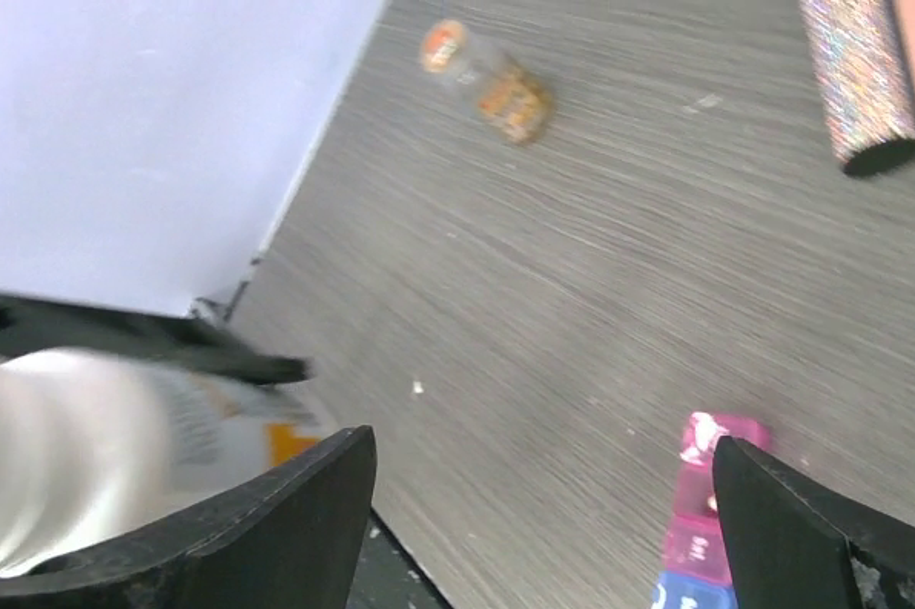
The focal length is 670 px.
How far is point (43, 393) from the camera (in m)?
0.121
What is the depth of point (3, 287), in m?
0.651
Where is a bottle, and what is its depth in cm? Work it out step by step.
Position in the image: (482, 75)
Edge pixels: (467, 104), (507, 55)
Size in pixels = sqrt((507 - 467)^2 + (104 - 55)^2) = 63 px
Physical size ≈ 4.3 cm
Depth = focal length * physical size / size in pixels = 670 * 4.3 / 63 = 45.7 cm
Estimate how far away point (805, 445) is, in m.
0.342
